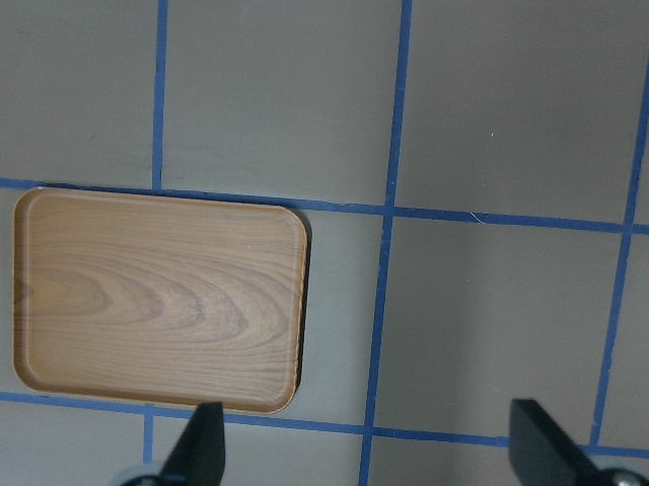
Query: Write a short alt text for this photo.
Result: Empty wood-grain tray on a blue-lined grey surface
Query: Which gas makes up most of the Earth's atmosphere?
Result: Nitrogen
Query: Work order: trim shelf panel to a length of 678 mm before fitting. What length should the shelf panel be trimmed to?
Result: 678 mm
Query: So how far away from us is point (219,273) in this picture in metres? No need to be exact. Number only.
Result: 0.50
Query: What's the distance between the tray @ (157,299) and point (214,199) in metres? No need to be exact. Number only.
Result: 0.12
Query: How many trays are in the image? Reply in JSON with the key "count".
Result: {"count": 1}
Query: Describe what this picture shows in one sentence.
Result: A brown wood-grain tray with rounded corners lies on a grey surface marked with a grid of blue lines, with dark gripper fingers at the bottom edge.
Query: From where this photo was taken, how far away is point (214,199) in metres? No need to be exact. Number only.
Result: 0.49
